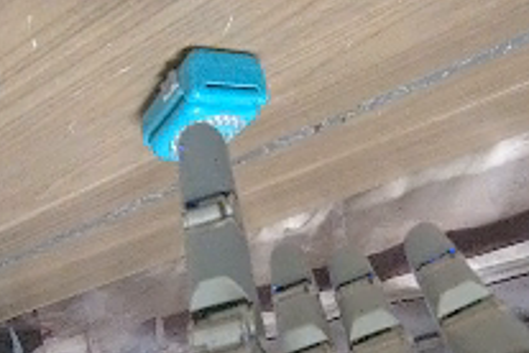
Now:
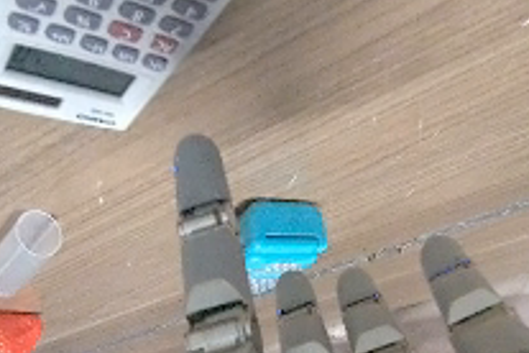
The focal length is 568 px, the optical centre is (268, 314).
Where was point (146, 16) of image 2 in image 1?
out of view
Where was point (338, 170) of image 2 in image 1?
[274, 12]
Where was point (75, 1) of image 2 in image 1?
out of view
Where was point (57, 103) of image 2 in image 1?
out of view
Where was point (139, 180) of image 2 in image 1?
[71, 17]
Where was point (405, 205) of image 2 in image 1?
[345, 61]
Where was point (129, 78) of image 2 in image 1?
out of view
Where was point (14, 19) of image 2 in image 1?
out of view
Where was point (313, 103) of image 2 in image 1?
out of view
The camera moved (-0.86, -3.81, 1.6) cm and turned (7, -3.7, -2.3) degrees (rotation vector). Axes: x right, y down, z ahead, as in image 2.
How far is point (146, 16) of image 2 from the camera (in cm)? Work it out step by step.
In image 1: out of view, so can't triangulate
Estimated depth ≈ 15.8 cm
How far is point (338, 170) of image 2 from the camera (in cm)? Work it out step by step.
In image 1: (274, 12)
Lens distortion: small, but non-square pixels can throw off triangulation
Estimated depth ≈ 29.5 cm
